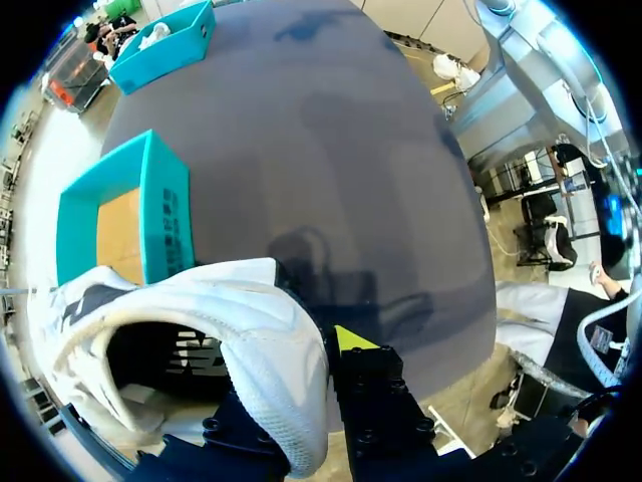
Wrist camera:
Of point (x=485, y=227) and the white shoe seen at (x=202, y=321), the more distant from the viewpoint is point (x=485, y=227).
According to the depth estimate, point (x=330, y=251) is 0.355m from the camera.
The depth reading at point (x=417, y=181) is 0.392m.
